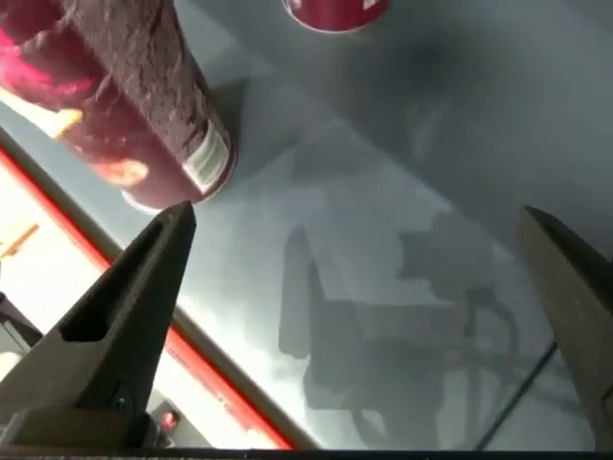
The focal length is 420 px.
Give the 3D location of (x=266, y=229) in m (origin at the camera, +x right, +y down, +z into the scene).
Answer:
(-0.021, 0.000, 0.222)

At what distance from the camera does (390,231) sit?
21.7 centimetres

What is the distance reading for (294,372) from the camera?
0.20 m

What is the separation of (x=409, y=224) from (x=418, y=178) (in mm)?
27

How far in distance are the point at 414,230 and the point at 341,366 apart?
0.255ft

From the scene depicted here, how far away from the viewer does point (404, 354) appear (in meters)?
0.20

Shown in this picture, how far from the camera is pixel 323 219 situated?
0.22m

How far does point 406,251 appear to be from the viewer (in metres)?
0.21

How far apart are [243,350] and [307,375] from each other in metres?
0.03

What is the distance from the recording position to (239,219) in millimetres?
225

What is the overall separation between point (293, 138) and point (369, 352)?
0.12 meters

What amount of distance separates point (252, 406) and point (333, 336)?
0.05m

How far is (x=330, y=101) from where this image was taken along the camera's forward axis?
24.2 cm

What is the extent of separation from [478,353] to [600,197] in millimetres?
107

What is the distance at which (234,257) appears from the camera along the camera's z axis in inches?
8.65

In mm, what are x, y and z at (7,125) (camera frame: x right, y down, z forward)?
(-174, -61, 252)

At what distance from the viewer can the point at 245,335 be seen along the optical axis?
209 mm

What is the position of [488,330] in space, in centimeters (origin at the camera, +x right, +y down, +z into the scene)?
(8.9, 4.9, 20.0)
